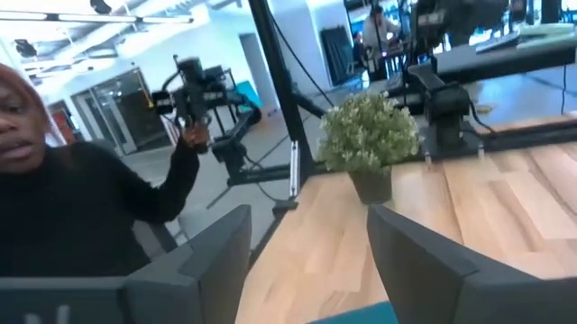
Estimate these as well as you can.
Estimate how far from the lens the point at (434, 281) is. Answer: 6.8cm
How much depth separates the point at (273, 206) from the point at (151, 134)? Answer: 387.0cm
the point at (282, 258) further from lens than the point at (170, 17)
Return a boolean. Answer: False
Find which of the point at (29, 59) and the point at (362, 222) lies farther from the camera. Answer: The point at (29, 59)
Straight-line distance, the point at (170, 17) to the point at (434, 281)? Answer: 536.5cm
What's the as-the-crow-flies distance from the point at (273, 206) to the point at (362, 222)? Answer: 25.0cm
